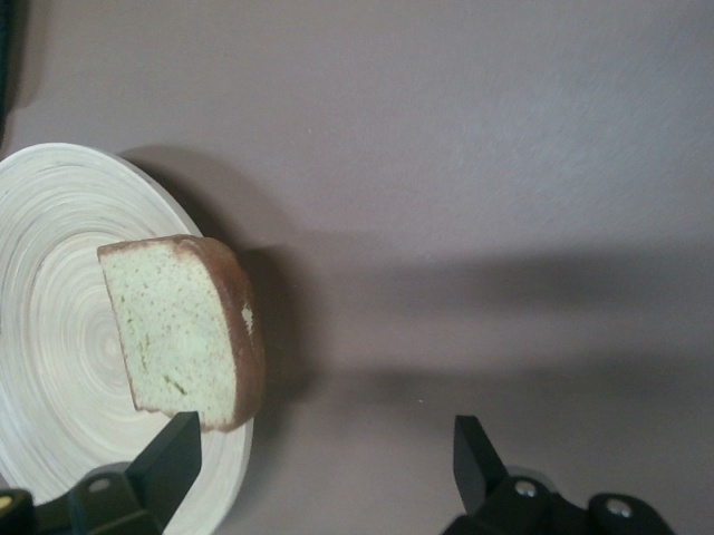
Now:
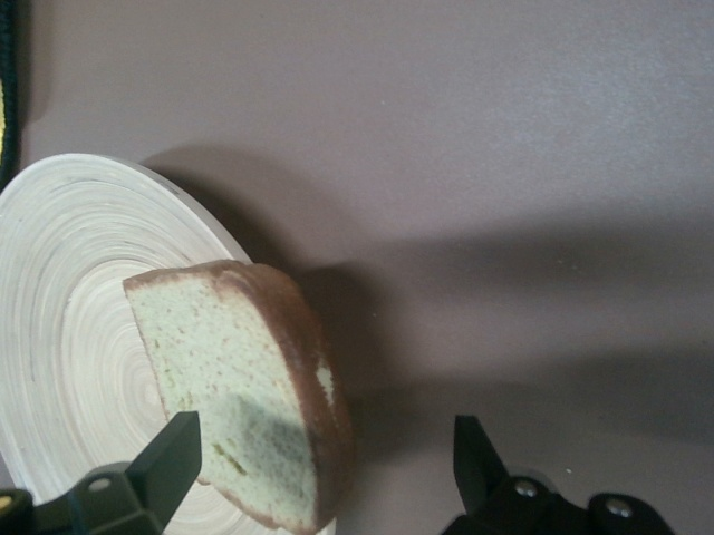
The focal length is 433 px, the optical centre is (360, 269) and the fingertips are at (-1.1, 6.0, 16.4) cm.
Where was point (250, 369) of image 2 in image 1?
[196, 310]
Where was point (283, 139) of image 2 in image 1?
[236, 148]
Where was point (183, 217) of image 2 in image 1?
[153, 201]
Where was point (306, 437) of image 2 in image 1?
[231, 354]
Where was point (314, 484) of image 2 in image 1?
[235, 389]
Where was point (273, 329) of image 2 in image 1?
[214, 279]
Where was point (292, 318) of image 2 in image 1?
[228, 273]
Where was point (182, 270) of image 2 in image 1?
[150, 239]
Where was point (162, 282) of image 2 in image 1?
[133, 248]
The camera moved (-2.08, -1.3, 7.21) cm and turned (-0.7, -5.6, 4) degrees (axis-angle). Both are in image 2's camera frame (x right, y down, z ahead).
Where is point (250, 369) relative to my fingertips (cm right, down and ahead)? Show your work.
Same point in image 1: (196, 310)
Lens distortion: small
Without the rotation = (196, 310) rotated by (0.7, 5.6, -4) degrees = (246, 313)
Parallax in y = 313 - 369 = -56 px
Pixels from centre = 313 - 269 = 44 px
Depth = (focal length · move down - pixels from centre · move ahead) / parallax = (433 · (-1.3) - 44 · 7.21) / (-56) = (-562.9 - 317.24) / (-56) = -880.14 / (-56) = 15.7 cm
Right of the camera = (x - centre x) · depth / focal length = (250 - 360) · 15.7 / 433 = -4.0 cm
Down from the camera = (y - centre y) · depth / focal length = (369 - 269) · 15.7 / 433 = 3.6 cm
From the fingertips = (right, down, depth) - fingertips = (-4.0, 3.6, 15.7) - (-1.1, 6.0, 16.4) = (-2.9, -2.4, -0.7) cm
Between the fingers? no
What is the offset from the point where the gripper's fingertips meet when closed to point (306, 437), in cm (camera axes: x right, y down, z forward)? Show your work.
Same point in image 1: (231, 354)
Lens distortion: small
Without the rotation = (231, 354) rotated by (0.7, 5.6, -4) degrees = (282, 354)
Parallax in y = 354 - 437 = -83 px
Pixels from centre = 354 - 269 = 85 px
Depth = (focal length · move down - pixels from centre · move ahead) / parallax = (433 · (-1.3) - 85 · 7.21) / (-83) = (-562.9 - 612.85) / (-83) = -1175.75 / (-83) = 14.2 cm
Right of the camera = (x - centre x) · depth / focal length = (306 - 360) · 14.2 / 433 = -1.8 cm
Down from the camera = (y - centre y) · depth / focal length = (437 - 269) · 14.2 / 433 = 5.5 cm
From the fingertips = (right, down, depth) - fingertips = (-1.8, 5.5, 14.2) - (-1.1, 6.0, 16.4) = (-0.7, -0.5, -2.2) cm
Between the fingers? yes
